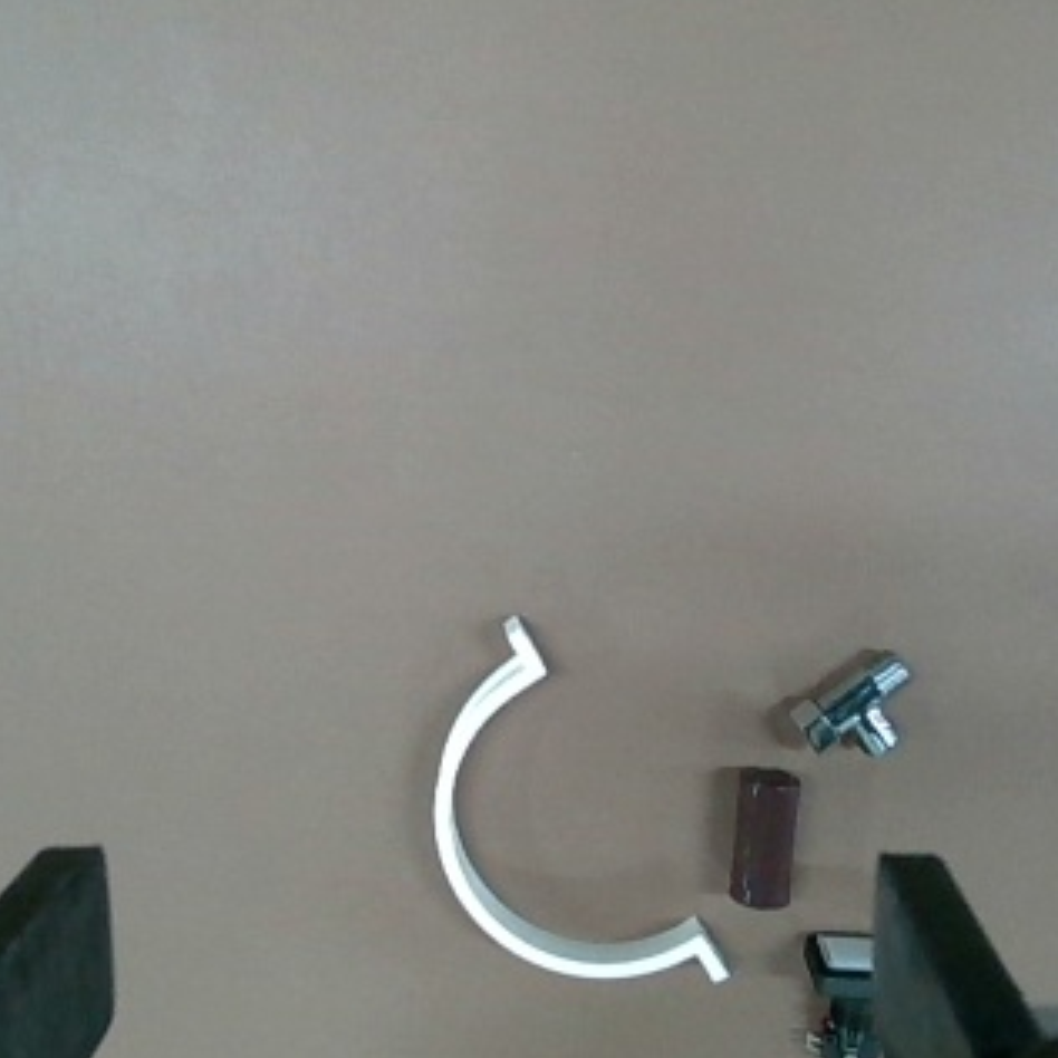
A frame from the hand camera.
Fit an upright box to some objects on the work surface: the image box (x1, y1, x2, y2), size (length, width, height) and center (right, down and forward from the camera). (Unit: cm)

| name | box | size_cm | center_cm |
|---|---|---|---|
| white curved plastic piece | [435, 616, 730, 984] | [19.9, 9.1, 2.0] | [0.7, 15.0, 63.6] |

